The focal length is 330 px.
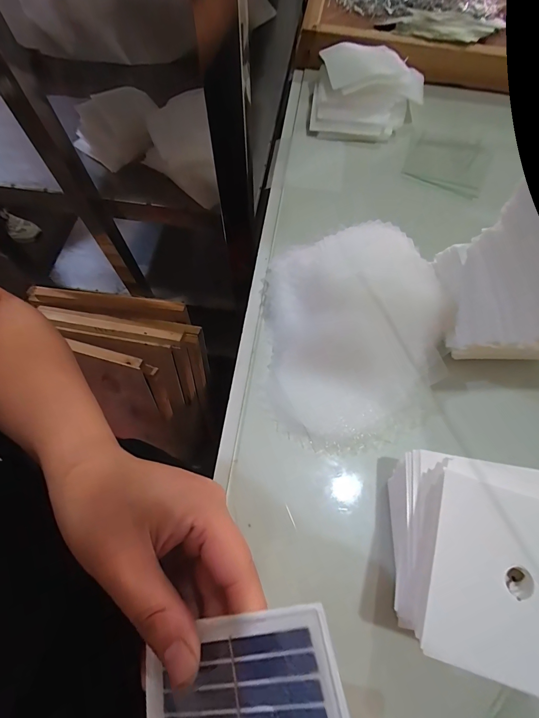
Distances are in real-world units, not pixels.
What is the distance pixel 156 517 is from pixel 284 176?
0.385 meters

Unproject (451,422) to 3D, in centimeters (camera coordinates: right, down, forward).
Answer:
(16.4, 5.8, 29.6)

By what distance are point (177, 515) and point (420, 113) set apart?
55.3 cm

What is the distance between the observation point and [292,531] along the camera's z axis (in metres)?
0.254

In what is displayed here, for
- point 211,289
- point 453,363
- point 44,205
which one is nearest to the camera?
point 453,363

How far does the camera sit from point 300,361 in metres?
0.293

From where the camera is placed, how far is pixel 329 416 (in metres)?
0.286

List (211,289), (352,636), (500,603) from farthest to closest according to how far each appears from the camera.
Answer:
(211,289), (352,636), (500,603)

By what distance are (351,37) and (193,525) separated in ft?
1.915

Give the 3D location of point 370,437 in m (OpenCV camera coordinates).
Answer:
(0.087, 0.067, 0.282)

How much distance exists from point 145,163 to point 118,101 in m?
0.112

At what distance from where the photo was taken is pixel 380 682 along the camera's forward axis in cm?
22.3

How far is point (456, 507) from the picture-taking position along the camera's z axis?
20.3 cm

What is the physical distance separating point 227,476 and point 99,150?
510mm

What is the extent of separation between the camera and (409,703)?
21.8cm

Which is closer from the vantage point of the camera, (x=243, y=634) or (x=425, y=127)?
(x=243, y=634)

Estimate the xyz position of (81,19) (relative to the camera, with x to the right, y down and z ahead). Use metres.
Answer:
(-0.292, -0.528, 0.511)

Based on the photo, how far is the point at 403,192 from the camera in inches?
15.50

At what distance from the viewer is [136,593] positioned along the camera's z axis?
0.150 metres

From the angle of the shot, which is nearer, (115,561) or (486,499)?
(115,561)

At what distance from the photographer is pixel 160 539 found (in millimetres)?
162

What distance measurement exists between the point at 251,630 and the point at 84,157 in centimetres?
62.9

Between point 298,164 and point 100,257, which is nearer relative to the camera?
point 298,164
